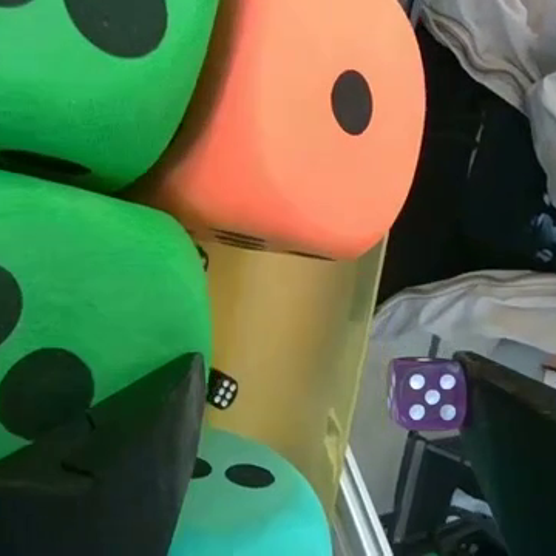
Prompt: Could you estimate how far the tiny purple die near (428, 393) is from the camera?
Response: about 9.7 cm

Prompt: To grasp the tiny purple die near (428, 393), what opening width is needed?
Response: about 1.5 cm

